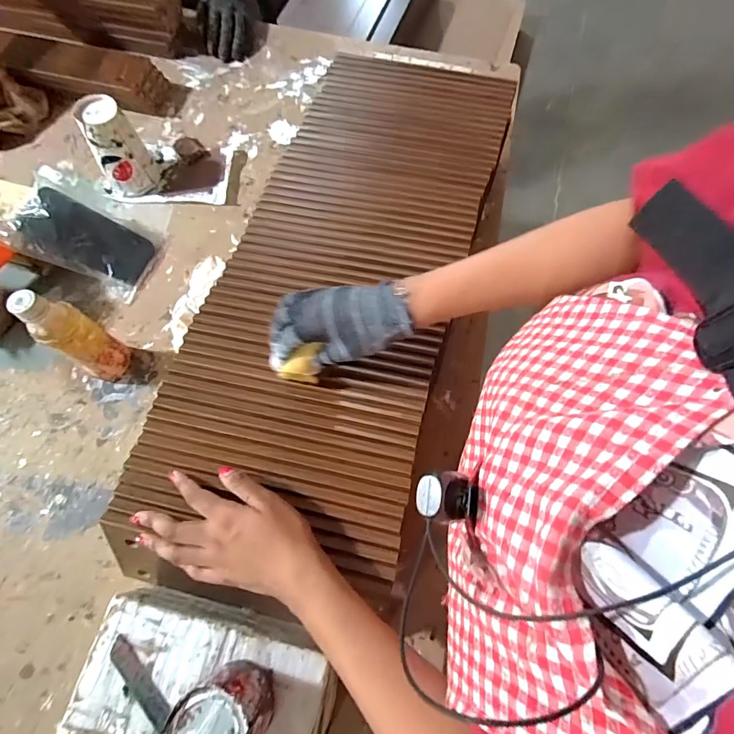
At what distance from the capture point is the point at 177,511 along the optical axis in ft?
1.391

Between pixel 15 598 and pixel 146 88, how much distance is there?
0.834 m

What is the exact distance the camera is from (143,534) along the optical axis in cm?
41.0

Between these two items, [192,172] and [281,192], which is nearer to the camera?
[281,192]

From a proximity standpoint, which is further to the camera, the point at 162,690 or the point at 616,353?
the point at 162,690

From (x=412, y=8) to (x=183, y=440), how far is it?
2725 millimetres

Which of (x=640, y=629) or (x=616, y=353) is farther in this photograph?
(x=616, y=353)

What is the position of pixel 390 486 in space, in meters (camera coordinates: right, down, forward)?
(0.024, 0.123, 0.429)

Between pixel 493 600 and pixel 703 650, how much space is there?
0.296 ft

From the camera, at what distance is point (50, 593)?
492 millimetres

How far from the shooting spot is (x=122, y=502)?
1.407ft

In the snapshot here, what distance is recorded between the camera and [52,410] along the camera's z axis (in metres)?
0.582

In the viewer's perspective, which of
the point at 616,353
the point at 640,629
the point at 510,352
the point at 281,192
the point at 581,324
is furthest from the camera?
the point at 281,192

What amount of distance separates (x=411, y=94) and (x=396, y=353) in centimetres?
45.1

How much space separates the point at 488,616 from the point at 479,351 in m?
0.431

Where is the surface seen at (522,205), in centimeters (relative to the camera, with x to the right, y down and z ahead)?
(72.9, -75.8, 195.3)

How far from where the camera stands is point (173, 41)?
2.656 ft

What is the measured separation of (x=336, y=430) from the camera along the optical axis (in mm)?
453

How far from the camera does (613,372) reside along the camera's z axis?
0.651 ft

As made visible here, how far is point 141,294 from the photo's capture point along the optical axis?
0.647m

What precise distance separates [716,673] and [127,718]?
1.499 ft

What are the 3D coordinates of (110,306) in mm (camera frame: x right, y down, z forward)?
(-397, -94, 646)

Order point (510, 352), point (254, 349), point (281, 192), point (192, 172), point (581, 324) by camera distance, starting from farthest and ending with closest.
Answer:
point (192, 172) > point (281, 192) > point (254, 349) > point (510, 352) > point (581, 324)
